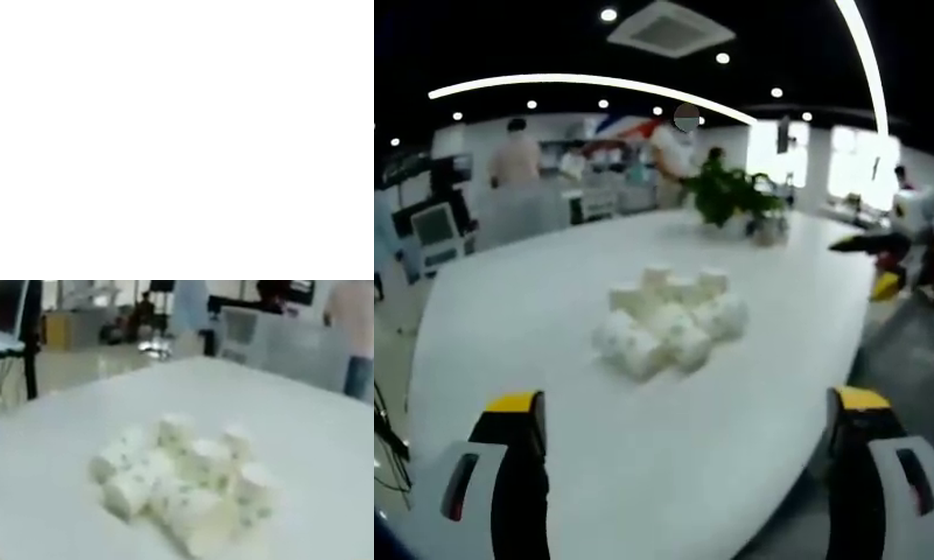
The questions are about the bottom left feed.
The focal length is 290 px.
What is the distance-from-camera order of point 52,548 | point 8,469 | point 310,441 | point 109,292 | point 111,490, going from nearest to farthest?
point 52,548, point 111,490, point 8,469, point 310,441, point 109,292

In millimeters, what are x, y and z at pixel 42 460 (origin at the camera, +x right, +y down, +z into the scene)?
(-237, 64, 428)

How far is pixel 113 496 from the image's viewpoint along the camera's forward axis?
0.332m

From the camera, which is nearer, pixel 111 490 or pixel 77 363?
pixel 111 490

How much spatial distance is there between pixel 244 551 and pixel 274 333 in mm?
1082

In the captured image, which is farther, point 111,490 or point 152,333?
point 152,333

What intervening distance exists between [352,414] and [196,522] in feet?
2.576

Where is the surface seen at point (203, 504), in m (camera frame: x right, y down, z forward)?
(0.018, 0.087, 0.285)

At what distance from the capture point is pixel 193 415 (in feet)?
2.168

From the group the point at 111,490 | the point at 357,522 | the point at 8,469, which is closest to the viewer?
the point at 111,490

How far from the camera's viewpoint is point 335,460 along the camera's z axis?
53.1 centimetres

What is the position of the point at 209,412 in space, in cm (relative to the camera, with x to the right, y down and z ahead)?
(5.4, -2.0, 69.1)

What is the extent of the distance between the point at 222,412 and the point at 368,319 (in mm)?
1984

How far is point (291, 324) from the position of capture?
1.148 meters

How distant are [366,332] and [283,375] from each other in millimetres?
1373

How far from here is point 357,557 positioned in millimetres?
294

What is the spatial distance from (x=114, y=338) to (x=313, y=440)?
16.452ft

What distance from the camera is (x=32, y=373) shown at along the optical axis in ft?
2.529

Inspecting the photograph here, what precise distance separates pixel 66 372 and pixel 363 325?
3.477 m

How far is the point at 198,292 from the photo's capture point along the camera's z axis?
2.518 meters

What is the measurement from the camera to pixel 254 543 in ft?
1.047

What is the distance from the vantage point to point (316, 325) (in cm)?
109.7

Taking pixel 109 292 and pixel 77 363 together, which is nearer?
pixel 77 363
